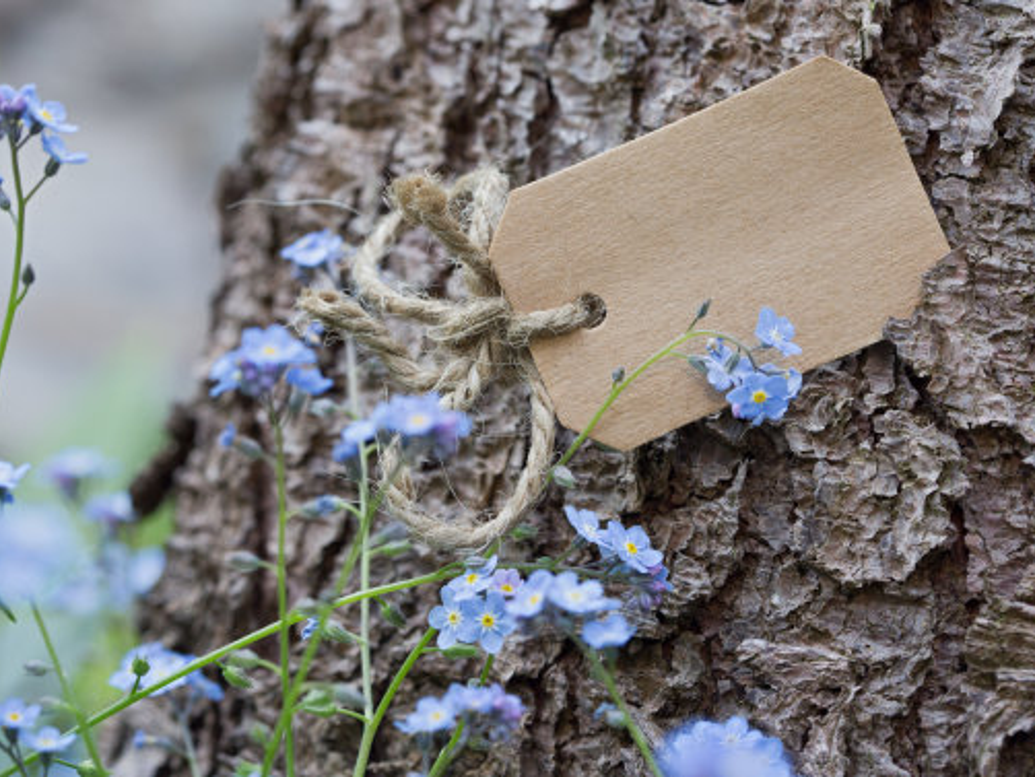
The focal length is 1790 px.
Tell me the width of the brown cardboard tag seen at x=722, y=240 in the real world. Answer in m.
0.038 m
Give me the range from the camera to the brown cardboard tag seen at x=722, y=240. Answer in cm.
25.9 cm
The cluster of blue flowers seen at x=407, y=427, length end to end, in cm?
1.6 cm
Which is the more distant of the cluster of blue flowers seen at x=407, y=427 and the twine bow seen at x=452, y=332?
the twine bow
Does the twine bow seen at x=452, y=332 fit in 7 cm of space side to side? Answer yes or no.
yes
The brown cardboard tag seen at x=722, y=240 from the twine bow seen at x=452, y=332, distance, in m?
0.041 m
